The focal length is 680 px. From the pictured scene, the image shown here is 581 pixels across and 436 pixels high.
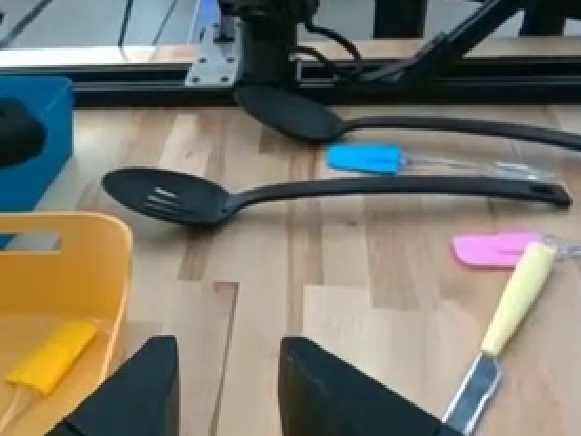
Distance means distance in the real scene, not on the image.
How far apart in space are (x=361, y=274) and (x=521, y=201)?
0.505 ft

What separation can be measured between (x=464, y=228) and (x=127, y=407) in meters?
0.468

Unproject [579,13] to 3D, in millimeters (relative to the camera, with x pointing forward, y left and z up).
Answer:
(842, -318, 228)

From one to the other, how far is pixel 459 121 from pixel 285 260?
228 millimetres

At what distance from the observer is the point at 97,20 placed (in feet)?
11.067

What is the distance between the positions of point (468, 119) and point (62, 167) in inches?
14.06

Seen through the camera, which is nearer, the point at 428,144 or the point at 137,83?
the point at 428,144

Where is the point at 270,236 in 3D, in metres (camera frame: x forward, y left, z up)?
(0.512, 0.017, -0.014)

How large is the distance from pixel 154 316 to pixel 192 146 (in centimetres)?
22.9

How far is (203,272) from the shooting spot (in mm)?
475

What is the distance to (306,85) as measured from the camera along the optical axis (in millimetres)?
703

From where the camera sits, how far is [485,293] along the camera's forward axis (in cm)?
46.2

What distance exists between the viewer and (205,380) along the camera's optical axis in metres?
0.393

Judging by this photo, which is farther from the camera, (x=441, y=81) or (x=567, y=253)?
(x=441, y=81)

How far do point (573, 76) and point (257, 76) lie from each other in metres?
0.301

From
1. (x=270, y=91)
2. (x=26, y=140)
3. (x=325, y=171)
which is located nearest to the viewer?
(x=26, y=140)

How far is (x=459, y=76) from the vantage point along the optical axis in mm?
714

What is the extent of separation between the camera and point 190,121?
0.669 meters

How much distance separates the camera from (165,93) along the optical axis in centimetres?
69.3

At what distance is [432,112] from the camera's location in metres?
0.680

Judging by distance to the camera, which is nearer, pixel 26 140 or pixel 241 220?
pixel 26 140

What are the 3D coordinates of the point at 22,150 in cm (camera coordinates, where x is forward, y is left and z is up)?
(43.3, 17.8, 4.5)

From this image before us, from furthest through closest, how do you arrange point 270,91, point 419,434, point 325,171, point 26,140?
point 270,91 → point 325,171 → point 26,140 → point 419,434
